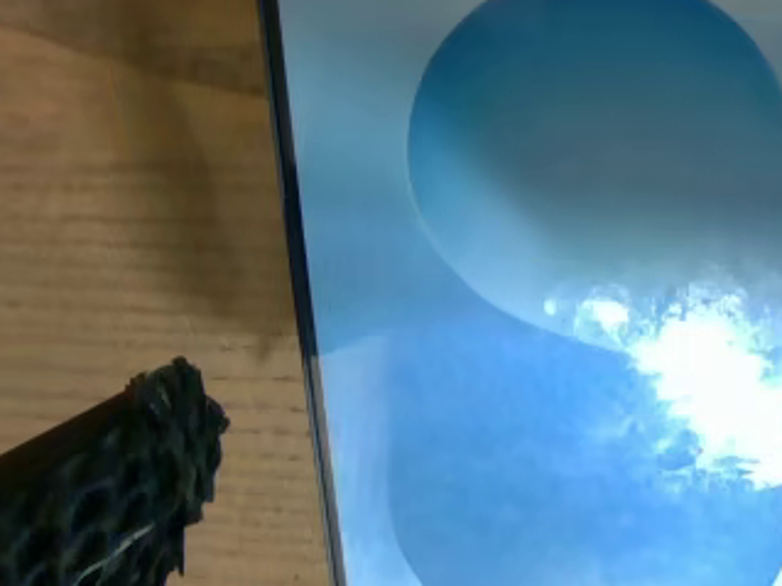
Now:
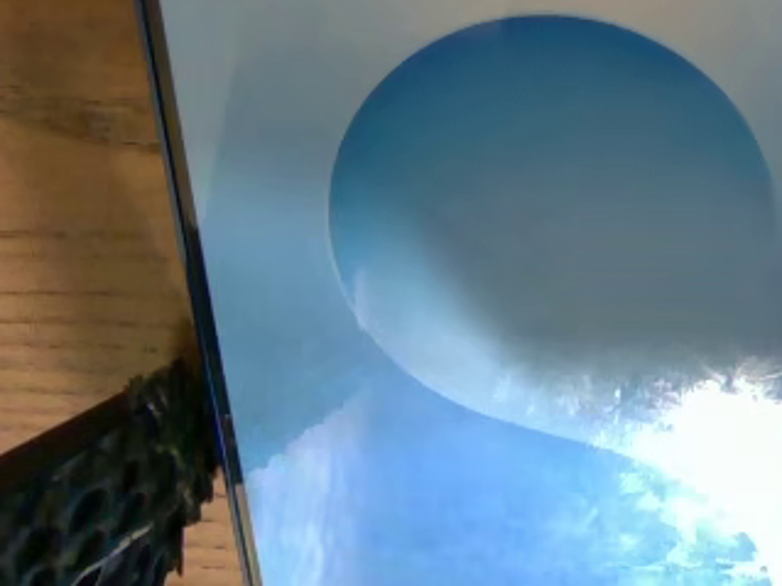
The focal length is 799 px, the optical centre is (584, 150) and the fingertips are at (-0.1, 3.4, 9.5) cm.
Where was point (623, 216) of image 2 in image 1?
[662, 145]
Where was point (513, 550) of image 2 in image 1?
[555, 455]
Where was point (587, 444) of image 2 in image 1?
[626, 354]
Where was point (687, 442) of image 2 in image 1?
[712, 353]
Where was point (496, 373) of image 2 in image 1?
[544, 288]
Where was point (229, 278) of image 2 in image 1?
[319, 207]
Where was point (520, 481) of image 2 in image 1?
[564, 390]
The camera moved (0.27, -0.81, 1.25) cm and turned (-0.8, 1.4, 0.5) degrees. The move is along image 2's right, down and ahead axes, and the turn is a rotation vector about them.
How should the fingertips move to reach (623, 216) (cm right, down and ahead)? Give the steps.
Same point in image 1: (662, 145)
Lens distortion: small
With the camera's turn undone = (662, 145) rotated by (0.8, -1.4, -0.5) degrees = (642, 133)
Disparity in y = 133 − 216 = -83 px
Pixels from centre = 133 − 150 = -17 px
Depth = (focal length × move down − pixels from centre × move ahead) / disparity = (799 × (-0.81) − (-17) × 1.25) / (-83) = (-647.19 − (-21.25)) / (-83) = -625.94 / (-83) = 7.5 cm
Right of the camera = (x − centre x) × depth / focal length = (623 − 584) × 7.5 / 799 = 0.4 cm
Down from the camera = (y − centre y) × depth / focal length = (216 − 150) × 7.5 / 799 = 0.6 cm
Offset = (right, down, depth) − fingertips = (0.4, 0.6, 7.5) − (-0.1, 3.4, 9.5) = (0.5, -2.8, -2.0) cm
If I closed now, would that point be between the fingertips? no
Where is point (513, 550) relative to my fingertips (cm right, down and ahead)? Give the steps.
Same point in image 1: (555, 455)
Lens distortion: small
With the camera's turn undone = (555, 455) rotated by (0.8, -1.4, -0.5) degrees = (538, 443)
Disparity in y = 443 − 550 = -107 px
Pixels from centre = 443 − 150 = 293 px
Depth = (focal length × move down − pixels from centre × move ahead) / disparity = (799 × (-0.81) − 293 × 1.25) / (-107) = (-647.19 − 366.25) / (-107) = -1013.44 / (-107) = 9.5 cm
Right of the camera = (x − centre x) × depth / focal length = (513 − 584) × 9.5 / 799 = -0.8 cm
Down from the camera = (y − centre y) × depth / focal length = (550 − 150) × 9.5 / 799 = 4.8 cm
Offset = (right, down, depth) − fingertips = (-0.8, 4.8, 9.5) − (-0.1, 3.4, 9.5) = (-0.7, 1.4, 0.0) cm
If I closed now, would that point be between the fingertips? maybe
